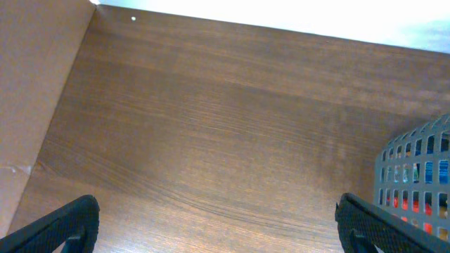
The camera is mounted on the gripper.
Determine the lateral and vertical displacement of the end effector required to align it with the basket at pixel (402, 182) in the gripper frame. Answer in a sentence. It's 25.0 centimeters to the right and 13.8 centimeters down in the gripper's frame.
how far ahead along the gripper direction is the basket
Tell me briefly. 18.2 centimeters forward.
